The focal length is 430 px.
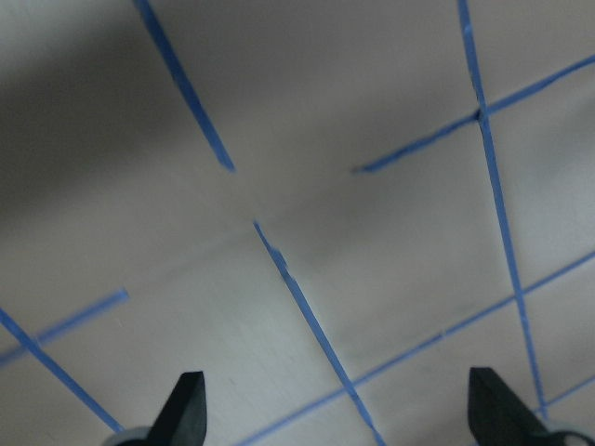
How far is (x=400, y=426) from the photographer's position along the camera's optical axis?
1.907 feet

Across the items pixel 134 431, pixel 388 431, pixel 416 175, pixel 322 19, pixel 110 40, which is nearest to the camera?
pixel 110 40

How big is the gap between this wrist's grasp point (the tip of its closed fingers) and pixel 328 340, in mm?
336

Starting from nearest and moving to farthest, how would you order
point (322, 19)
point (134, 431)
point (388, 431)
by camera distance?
1. point (322, 19)
2. point (134, 431)
3. point (388, 431)

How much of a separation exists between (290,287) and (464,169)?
0.701 feet

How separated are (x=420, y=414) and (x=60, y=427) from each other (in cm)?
43.6

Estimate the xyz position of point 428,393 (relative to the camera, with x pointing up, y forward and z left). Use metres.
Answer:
(-0.223, 0.568, -0.169)

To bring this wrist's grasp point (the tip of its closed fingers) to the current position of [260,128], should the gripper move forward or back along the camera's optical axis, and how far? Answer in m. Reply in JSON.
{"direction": "forward", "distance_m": 0.208}

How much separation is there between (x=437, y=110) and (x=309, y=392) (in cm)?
34.7

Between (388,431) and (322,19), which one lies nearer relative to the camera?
(322,19)

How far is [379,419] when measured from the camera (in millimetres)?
565

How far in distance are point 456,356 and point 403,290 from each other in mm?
143

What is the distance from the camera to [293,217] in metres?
0.41

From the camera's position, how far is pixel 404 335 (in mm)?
514

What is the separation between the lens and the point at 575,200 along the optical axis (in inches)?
19.35

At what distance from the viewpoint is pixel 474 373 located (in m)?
0.14

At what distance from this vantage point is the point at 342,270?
452 millimetres

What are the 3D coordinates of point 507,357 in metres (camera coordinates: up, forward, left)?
(-0.178, 0.577, -0.277)

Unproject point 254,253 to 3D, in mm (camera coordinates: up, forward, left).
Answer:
(-28, 417, 44)

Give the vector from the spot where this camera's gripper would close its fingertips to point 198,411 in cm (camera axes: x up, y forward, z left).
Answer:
(-0.2, -2.3, 4.5)

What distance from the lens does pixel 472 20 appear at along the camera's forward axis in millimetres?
374

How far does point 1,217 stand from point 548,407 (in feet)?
2.44

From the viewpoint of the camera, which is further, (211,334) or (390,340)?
(390,340)

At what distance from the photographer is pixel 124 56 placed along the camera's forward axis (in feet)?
1.05

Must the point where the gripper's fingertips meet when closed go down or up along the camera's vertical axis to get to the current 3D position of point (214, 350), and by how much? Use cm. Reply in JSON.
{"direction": "down", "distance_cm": 7.5}

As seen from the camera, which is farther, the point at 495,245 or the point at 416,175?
the point at 495,245

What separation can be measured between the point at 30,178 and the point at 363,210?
29.1 cm
